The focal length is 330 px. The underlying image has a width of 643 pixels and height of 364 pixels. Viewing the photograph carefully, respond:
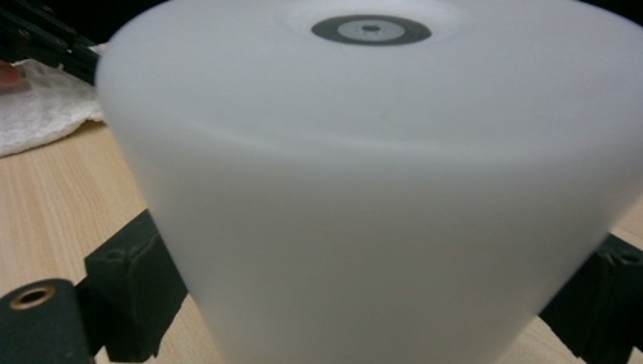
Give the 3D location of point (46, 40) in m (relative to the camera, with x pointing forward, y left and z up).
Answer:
(0.236, 0.198, 0.102)

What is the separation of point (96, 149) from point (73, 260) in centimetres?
10.3

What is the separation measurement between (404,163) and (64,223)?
0.713 ft

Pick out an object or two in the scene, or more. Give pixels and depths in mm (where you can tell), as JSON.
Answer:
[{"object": "cloth", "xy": [46, 106], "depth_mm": 259}, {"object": "white cylinder", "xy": [364, 188]}]

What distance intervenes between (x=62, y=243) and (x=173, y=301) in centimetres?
13.9

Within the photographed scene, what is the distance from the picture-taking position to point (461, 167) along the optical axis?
0.97 inches

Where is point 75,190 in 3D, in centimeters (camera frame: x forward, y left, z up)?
(20.2, 15.2, -0.5)

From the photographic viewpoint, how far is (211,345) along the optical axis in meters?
0.131

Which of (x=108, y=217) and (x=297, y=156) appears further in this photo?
(x=108, y=217)

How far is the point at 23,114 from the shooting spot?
255mm

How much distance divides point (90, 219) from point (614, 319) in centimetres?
22.2

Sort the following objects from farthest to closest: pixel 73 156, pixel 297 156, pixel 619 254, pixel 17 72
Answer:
pixel 17 72 → pixel 73 156 → pixel 619 254 → pixel 297 156

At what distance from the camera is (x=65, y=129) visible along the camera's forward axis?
0.244 metres

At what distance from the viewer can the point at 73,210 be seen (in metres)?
0.189

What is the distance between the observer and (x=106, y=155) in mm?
229

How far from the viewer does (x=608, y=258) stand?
0.063 metres

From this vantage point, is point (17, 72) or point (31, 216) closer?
point (31, 216)

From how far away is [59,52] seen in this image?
24.3cm
